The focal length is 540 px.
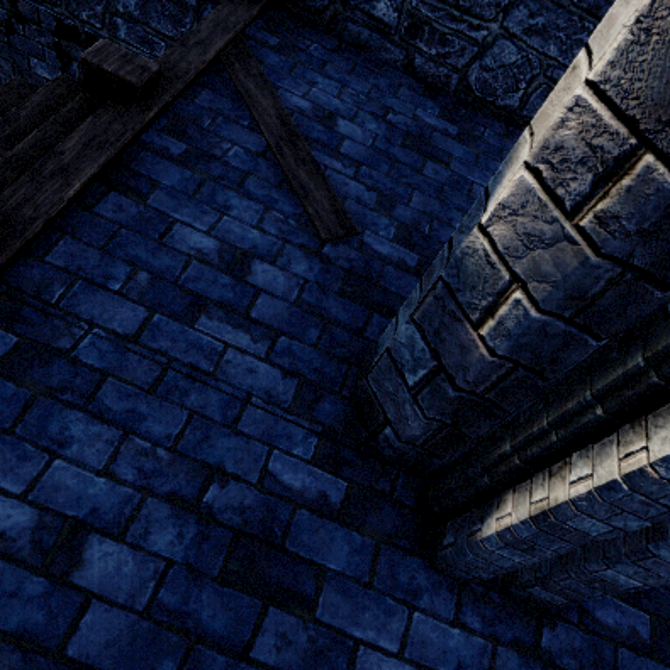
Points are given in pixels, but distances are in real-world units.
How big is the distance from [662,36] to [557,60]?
341cm

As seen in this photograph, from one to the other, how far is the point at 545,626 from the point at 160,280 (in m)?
2.29

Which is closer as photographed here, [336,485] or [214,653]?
[214,653]

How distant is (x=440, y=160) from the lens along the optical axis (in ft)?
12.6

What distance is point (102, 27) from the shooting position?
4928mm

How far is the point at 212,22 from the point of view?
3.79 meters

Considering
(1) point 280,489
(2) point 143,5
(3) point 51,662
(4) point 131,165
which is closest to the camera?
(3) point 51,662

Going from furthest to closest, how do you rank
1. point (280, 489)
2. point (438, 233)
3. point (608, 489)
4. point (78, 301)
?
point (438, 233), point (78, 301), point (280, 489), point (608, 489)

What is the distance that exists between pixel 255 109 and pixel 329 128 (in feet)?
1.69

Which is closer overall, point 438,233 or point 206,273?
point 206,273

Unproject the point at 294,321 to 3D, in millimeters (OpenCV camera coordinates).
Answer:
(-203, -68, 2722)

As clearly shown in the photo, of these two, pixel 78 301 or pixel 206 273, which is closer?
pixel 78 301

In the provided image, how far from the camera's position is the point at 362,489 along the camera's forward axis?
236cm

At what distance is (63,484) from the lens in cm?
202

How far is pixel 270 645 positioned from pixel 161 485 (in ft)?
2.30

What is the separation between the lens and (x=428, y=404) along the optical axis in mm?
2042

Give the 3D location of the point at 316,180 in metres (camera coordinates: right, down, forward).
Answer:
(-0.11, -0.94, 3.29)

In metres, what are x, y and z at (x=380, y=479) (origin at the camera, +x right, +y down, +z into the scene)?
(0.20, 0.64, 2.41)

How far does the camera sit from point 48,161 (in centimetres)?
270

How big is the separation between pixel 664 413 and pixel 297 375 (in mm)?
1578

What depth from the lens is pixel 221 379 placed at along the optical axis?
2435 millimetres

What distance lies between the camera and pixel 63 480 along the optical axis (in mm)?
2024

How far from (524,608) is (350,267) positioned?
1844mm
